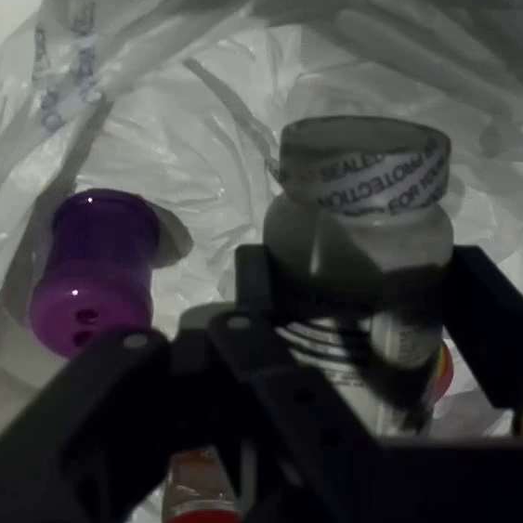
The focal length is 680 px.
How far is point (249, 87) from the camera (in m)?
0.248
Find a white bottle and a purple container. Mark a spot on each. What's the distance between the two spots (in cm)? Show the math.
White bottle: pixel (356, 226), depth: about 14.6 cm
Purple container: pixel (91, 298), depth: about 24.2 cm
Difference in the image plane: about 8.3 cm
Depth difference = 24.2 - 14.6 = 9.6 cm
Straight-line distance = sqrt(difference in the image plane^2 + depth difference^2) = sqrt(8.3^2 + 9.6^2) = 12.7 cm
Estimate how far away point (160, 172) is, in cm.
26.3
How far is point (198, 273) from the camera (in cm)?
30.1
